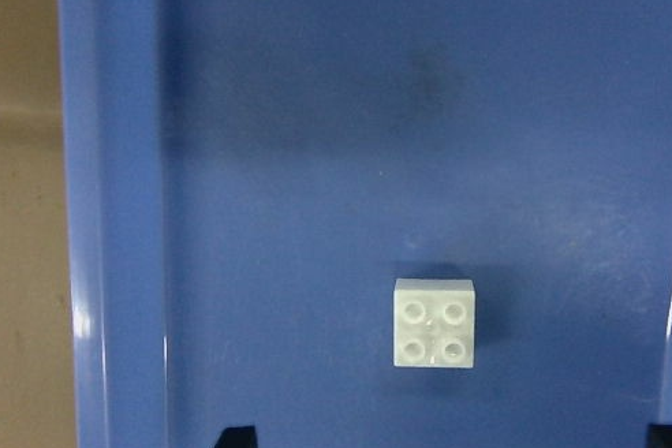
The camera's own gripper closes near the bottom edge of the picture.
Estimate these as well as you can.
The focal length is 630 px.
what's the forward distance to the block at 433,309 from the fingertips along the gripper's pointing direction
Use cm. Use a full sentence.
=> The forward offset of the block at 433,309 from the gripper's fingertips along the gripper's pointing direction is 9.2 cm.
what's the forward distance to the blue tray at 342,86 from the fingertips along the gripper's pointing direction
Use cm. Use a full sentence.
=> The forward offset of the blue tray at 342,86 from the gripper's fingertips along the gripper's pointing direction is 11.1 cm.
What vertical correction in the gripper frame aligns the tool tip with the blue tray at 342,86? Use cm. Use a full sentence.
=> In gripper coordinates, the vertical correction needed to align with the blue tray at 342,86 is 9.5 cm up.
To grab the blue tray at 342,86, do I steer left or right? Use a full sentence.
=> The blue tray at 342,86 is positioned to the gripper's left.
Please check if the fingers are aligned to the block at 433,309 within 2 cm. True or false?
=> true
